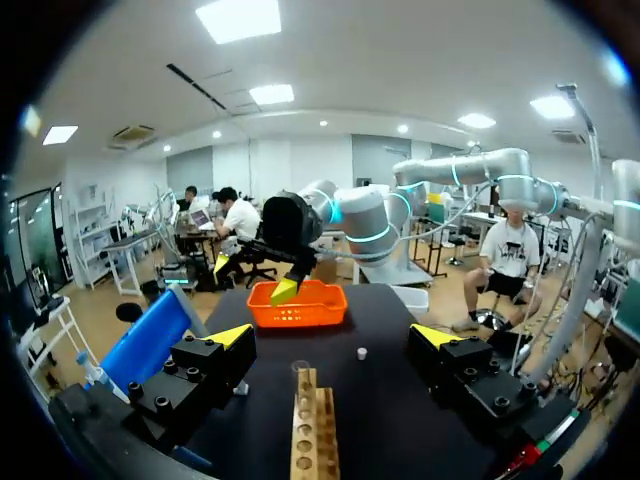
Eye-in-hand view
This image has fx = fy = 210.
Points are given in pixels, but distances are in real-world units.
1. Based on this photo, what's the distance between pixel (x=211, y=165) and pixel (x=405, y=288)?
roughly 5.52 metres
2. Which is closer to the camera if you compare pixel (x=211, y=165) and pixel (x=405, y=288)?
pixel (x=405, y=288)
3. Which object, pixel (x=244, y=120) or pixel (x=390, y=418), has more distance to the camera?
pixel (x=244, y=120)
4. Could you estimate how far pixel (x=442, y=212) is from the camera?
roughly 2.40 metres
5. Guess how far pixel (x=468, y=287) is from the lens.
roughly 1.48 metres
